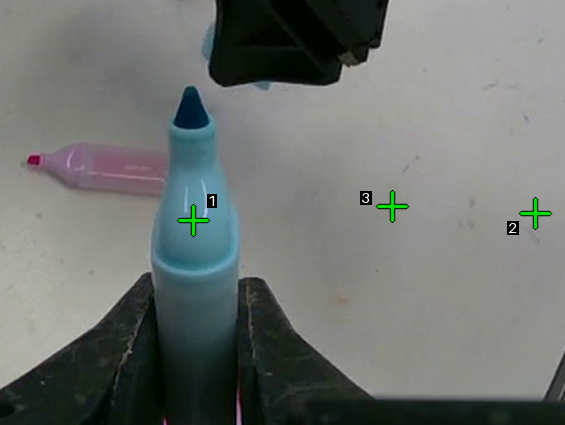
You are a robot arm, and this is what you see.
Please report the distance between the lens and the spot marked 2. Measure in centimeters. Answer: 47 cm
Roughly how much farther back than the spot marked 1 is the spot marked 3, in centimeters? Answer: 32 cm
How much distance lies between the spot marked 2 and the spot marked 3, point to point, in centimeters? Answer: 12 cm
